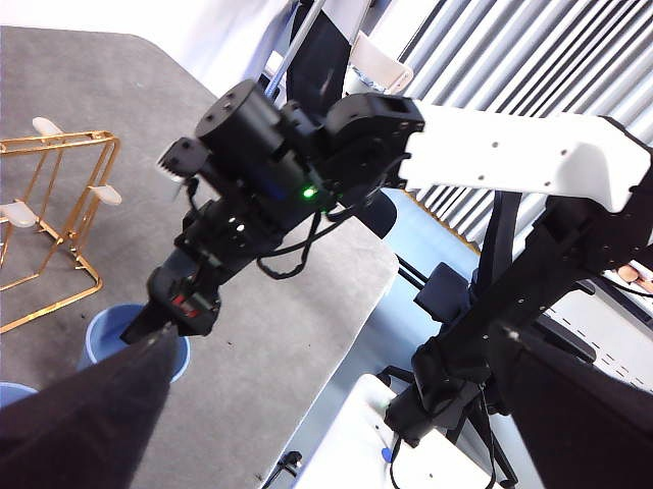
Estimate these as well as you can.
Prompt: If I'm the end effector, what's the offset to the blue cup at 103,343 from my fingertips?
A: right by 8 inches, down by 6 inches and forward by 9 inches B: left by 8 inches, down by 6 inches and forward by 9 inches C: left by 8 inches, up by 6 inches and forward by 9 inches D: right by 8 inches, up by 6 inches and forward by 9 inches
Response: B

